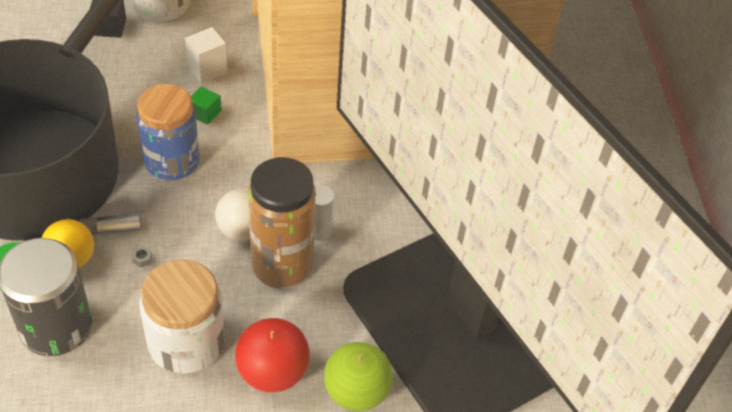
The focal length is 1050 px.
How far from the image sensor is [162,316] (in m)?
0.982

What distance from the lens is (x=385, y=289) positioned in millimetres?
1121

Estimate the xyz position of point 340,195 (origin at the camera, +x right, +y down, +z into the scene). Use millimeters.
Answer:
(-29, -12, 1209)

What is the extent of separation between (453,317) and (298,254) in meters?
0.178

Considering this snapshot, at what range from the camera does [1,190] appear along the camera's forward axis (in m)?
1.070

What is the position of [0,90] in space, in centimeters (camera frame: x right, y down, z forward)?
(-42.6, -13.4, 121.5)

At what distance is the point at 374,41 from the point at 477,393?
1.199ft

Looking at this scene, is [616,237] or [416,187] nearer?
[616,237]

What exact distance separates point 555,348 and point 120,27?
0.726 meters

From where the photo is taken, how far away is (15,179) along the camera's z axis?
105.8cm

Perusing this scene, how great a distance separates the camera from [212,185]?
1206 millimetres

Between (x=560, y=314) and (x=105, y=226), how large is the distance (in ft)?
1.707

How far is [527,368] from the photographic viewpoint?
1.073 m

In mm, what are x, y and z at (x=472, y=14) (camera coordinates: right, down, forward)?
(84, -152, 826)

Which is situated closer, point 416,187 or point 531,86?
point 531,86

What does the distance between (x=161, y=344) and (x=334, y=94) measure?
333mm

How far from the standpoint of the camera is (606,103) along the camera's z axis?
1.326 metres

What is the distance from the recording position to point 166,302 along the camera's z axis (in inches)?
39.05

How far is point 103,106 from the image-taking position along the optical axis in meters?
1.190

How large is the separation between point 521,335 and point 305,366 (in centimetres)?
21.3
